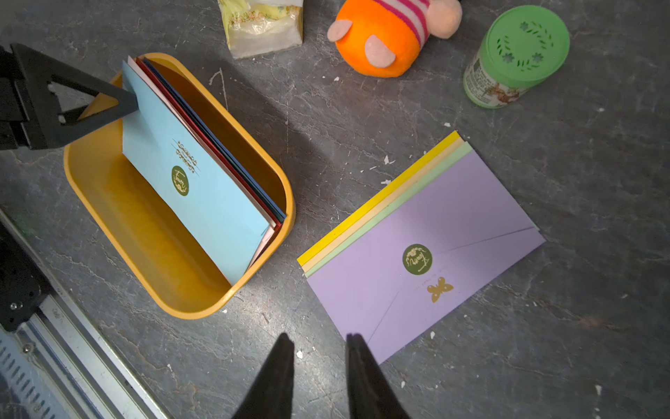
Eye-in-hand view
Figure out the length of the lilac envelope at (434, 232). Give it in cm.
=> Maybe 22.5 centimeters.
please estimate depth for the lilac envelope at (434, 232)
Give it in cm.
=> Its depth is about 25.2 centimeters.
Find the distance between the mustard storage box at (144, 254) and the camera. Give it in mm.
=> Close to 242 millimeters.
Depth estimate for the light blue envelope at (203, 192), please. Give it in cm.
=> Around 23.4 centimeters.
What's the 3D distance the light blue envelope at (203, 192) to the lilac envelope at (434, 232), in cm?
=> Somewhere around 24.3 centimeters.
